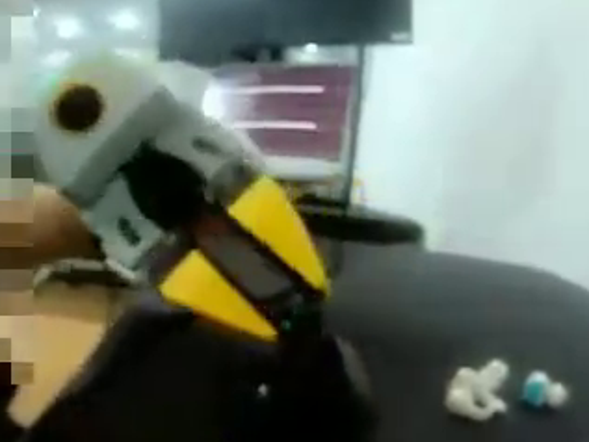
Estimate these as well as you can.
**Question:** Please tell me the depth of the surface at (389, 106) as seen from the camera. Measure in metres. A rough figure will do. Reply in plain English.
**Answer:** Approximately 1.72 meters.

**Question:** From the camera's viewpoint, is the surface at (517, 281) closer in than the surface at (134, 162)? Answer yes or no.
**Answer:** no

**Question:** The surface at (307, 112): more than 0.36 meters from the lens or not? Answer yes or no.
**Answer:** yes

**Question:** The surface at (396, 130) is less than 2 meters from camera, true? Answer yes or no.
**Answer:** yes

